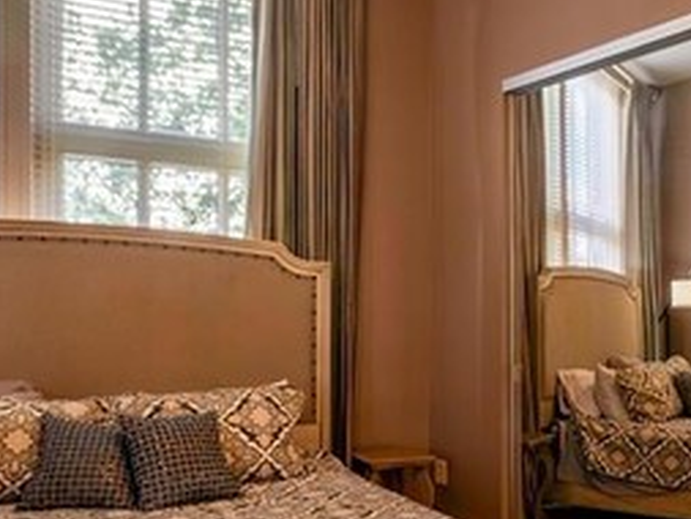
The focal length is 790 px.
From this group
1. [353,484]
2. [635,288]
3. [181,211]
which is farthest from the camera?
[181,211]

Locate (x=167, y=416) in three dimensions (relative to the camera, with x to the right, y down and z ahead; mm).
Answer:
(-613, 556, 2753)

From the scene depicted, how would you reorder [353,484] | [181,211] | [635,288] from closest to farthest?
[353,484], [635,288], [181,211]

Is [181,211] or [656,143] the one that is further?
[181,211]

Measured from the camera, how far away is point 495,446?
3836 mm

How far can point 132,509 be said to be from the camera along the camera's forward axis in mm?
2419

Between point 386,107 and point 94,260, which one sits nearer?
point 94,260

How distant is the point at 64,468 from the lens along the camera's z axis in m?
2.45

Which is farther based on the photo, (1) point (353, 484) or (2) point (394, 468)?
(2) point (394, 468)

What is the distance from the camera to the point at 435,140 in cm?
448

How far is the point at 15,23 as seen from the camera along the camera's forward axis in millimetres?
3702

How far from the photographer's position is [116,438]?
8.52 feet

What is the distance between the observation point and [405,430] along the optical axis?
421 cm

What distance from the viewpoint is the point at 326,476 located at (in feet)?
9.53

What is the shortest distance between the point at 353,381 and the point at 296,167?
1091 mm

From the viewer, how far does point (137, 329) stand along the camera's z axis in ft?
11.6

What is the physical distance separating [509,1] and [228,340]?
84.0 inches

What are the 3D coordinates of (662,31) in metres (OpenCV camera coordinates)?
(1.26, -0.88, 3.21)

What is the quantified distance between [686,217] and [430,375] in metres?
1.68

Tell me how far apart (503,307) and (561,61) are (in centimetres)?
115

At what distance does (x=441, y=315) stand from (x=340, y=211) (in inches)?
31.1

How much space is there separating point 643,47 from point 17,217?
107 inches

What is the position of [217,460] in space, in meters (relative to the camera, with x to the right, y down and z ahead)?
(-0.43, 0.68, 2.62)
